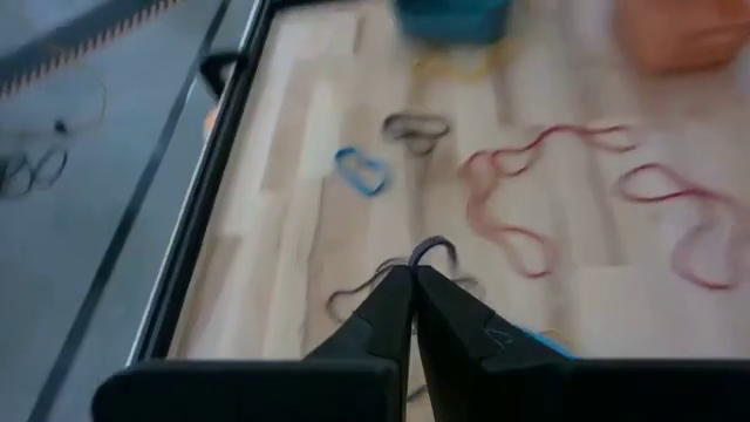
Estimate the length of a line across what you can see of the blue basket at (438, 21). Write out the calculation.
Real size ≈ 12.6 cm
Opposite edges: (400, 21), (506, 21)
Apparent size = 506 − 400 = 106 px
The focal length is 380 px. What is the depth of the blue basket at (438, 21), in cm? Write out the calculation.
Distance = focal length × real size / apparent size = 380 × 12.6 / 106 = 45.2 cm
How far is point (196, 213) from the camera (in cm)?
40.7
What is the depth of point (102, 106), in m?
2.036
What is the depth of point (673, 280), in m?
0.294
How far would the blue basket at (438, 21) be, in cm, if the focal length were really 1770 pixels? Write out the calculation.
Distance = focal length × real size / apparent size = 1770 × 12.6 / 106 = 210.4 cm
